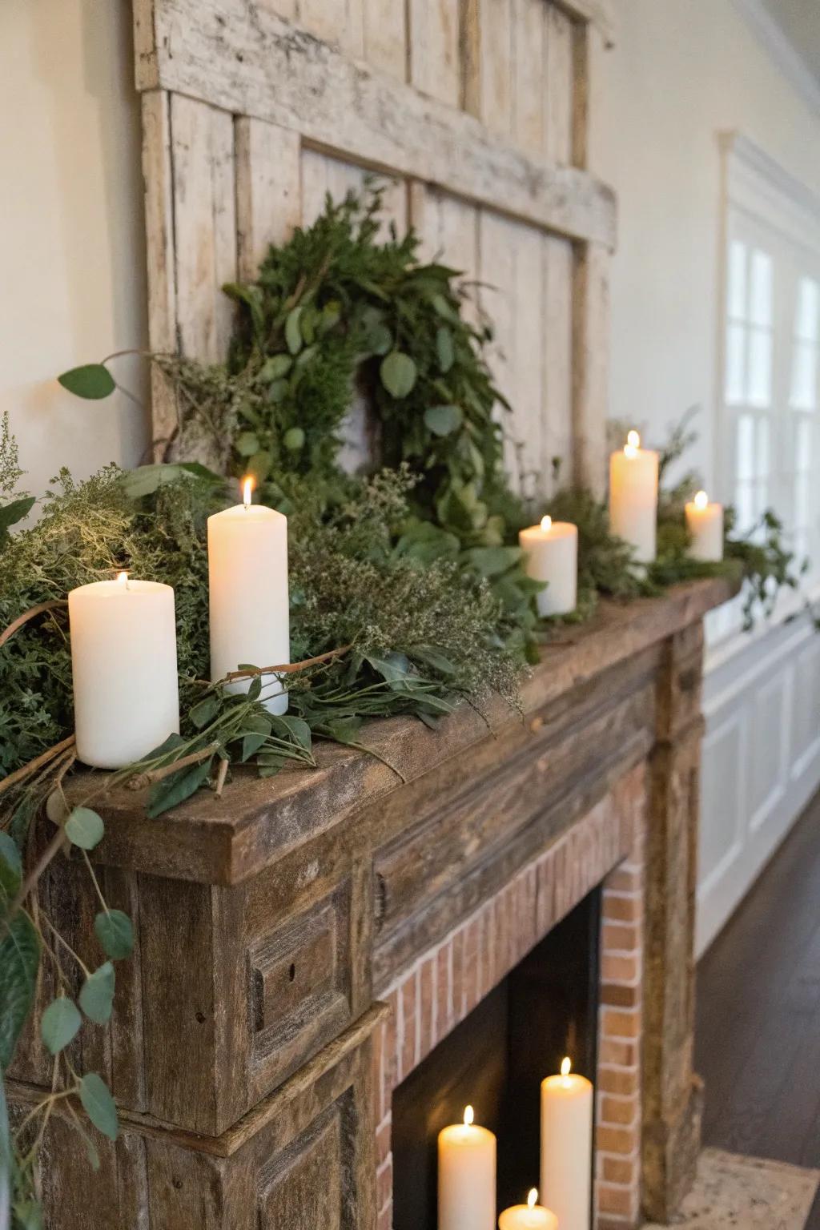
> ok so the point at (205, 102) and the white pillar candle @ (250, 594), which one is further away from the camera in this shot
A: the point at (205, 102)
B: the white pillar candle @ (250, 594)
A
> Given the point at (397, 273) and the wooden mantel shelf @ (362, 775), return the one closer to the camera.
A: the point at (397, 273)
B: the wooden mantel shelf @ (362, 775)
B
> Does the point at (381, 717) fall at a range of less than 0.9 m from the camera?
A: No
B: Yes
A
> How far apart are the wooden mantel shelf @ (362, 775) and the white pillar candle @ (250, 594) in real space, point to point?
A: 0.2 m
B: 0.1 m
A
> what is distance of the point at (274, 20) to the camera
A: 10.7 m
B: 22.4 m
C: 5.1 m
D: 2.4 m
D
